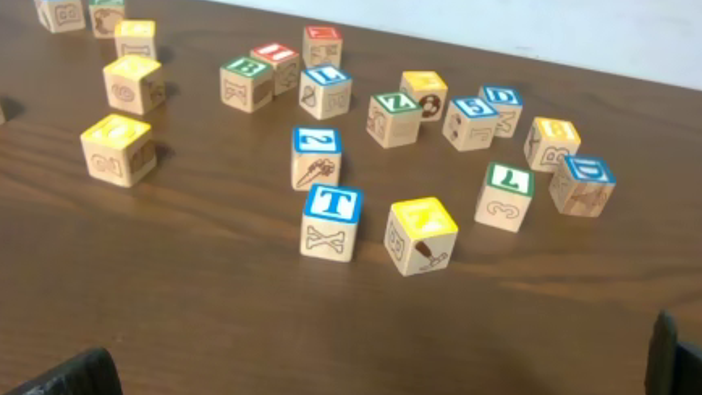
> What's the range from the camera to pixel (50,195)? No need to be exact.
Estimated at 32 cm.
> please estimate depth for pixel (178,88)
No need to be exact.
The camera is 43 cm from pixel (178,88).
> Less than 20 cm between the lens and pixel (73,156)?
Nope
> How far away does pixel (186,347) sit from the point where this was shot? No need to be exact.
Close to 25 cm.
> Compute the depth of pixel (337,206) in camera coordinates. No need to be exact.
Roughly 29 cm.
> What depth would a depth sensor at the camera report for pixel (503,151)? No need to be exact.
That's 41 cm.
